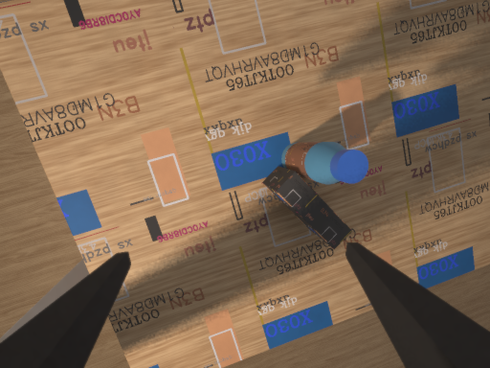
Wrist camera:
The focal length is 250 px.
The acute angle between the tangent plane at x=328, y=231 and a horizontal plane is 0 degrees.
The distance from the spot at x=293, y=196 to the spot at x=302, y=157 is 4.6 centimetres.
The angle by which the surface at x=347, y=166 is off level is 0 degrees.
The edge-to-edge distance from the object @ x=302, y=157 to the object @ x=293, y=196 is 0.4 centimetres.
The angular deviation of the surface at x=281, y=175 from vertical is 0 degrees.
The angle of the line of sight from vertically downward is 13 degrees.
